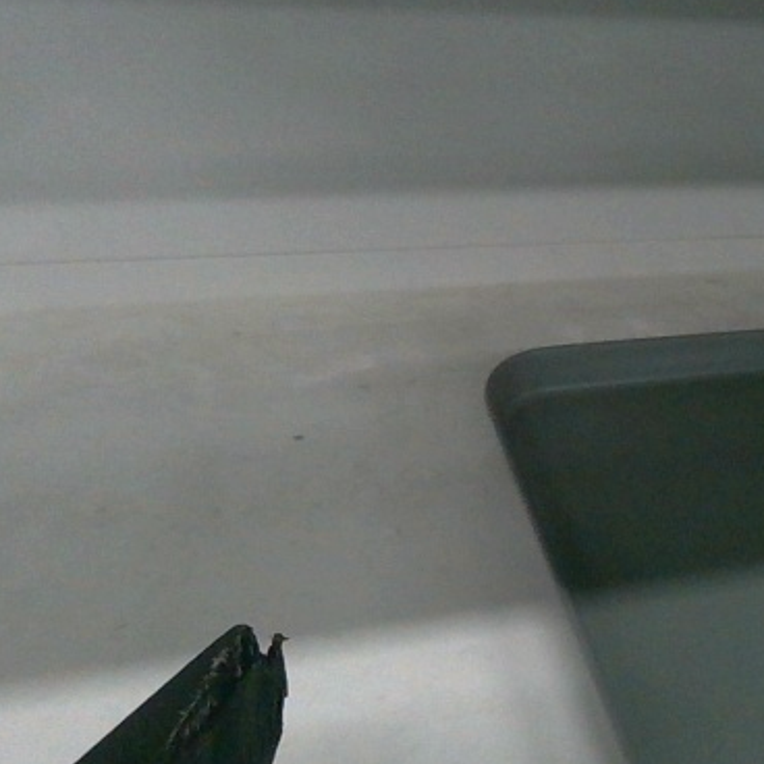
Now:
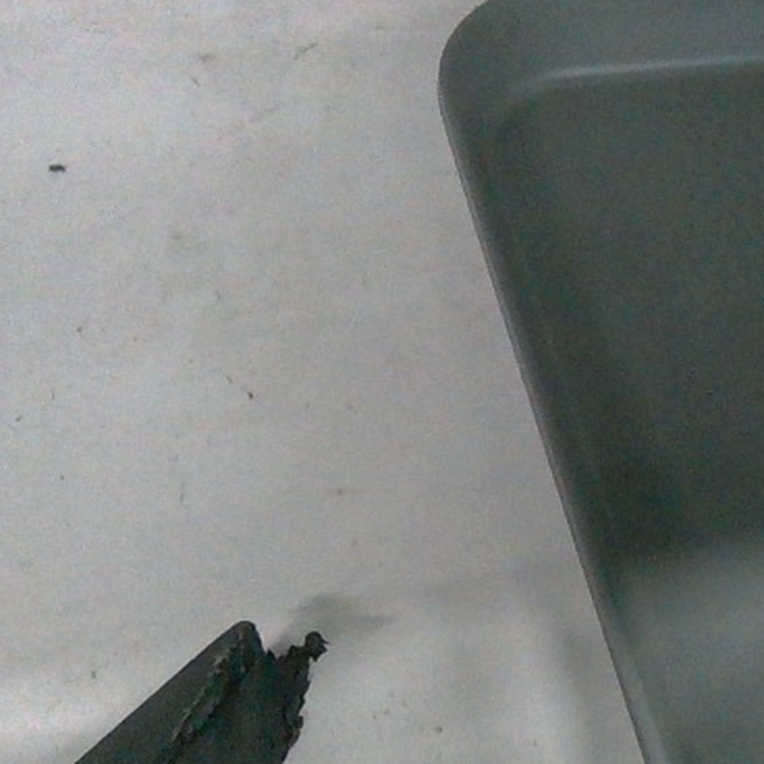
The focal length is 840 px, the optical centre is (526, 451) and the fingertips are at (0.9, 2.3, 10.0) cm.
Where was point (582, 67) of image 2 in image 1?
[553, 386]
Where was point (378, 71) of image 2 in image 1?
[451, 390]
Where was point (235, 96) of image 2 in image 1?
[380, 404]
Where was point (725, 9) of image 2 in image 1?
[630, 357]
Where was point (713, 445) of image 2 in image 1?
[619, 546]
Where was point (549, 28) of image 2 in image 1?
[536, 369]
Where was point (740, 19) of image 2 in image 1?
[638, 362]
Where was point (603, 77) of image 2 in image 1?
[563, 391]
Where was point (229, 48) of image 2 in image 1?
[375, 382]
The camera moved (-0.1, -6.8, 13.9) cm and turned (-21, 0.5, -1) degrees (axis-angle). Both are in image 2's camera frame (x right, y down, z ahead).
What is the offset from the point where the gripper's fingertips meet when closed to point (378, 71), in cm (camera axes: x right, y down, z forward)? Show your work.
Match in image 1: (451, 390)
Lens distortion: small
Corrected for the turn = (451, 390) rotated by (21, -0.5, 1) degrees = (440, 55)
Disparity in x = 440 − 378 = 62 px
Pixels from centre = 440 − 526 = -86 px
Depth = (focal length × move right − pixels from centre × move ahead) ÷ disparity = (840 × (-0.1) − (-86) × 13.9) ÷ 62 = (-84 − (-1195.4)) ÷ 62 = 1111.4 ÷ 62 = 17.9 cm
Right of the camera = (x − centre x) × depth ÷ focal length = (378 − 526) × 17.9 ÷ 840 = -3.2 cm
Down from the camera = (y − centre y) × depth ÷ focal length = (71 − 451) × 17.9 ÷ 840 = -8.1 cm
From the fingertips = (right, down, depth) − fingertips = (-3.2, -8.1, 17.9) − (0.9, 2.3, 10.0) = (-4.1, -10.4, 7.9) cm
Between the fingers? no
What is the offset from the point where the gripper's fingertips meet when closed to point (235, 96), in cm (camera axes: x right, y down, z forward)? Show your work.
Match in image 1: (380, 404)
Lens distortion: small
Corrected for the turn = (380, 404) rotated by (21, -0.5, 1) degrees = (362, 70)
Disparity in x = 362 − 235 = 127 px
Pixels from centre = 362 − 526 = -164 px
Depth = (focal length × move right − pixels from centre × move ahead) ÷ disparity = (840 × (-0.1) − (-164) × 13.9) ÷ 127 = (-84 − (-2279.6)) ÷ 127 = 2195.6 ÷ 127 = 17.3 cm
Right of the camera = (x − centre x) × depth ÷ focal length = (235 − 526) × 17.3 ÷ 840 = -6.0 cm
Down from the camera = (y − centre y) × depth ÷ focal length = (96 − 451) × 17.3 ÷ 840 = -7.3 cm
From the fingertips = (right, down, depth) − fingertips = (-6.0, -7.3, 17.3) − (0.9, 2.3, 10.0) = (-6.9, -9.6, 7.3) cm
Between the fingers? no
